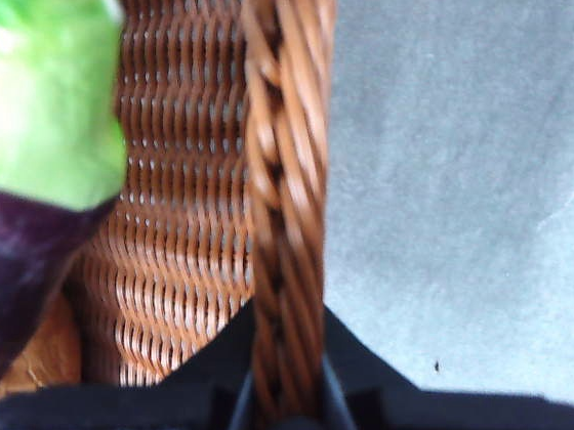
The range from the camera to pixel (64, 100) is 11.6 cm.
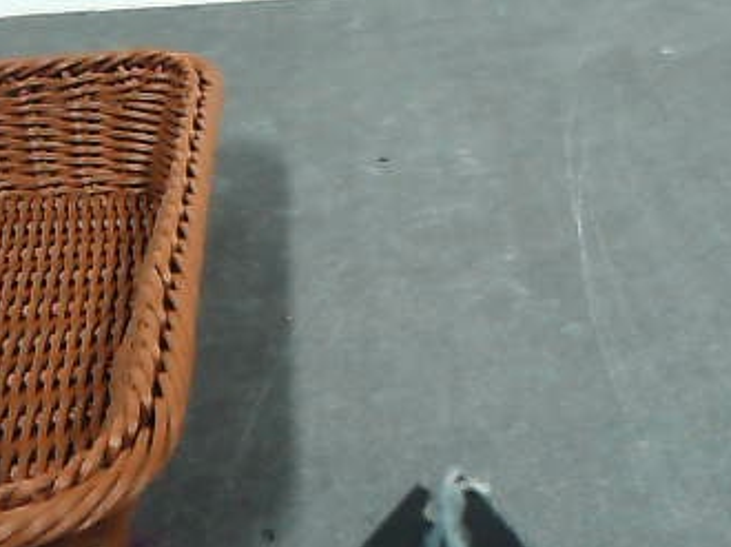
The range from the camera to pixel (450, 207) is 44.7 cm.
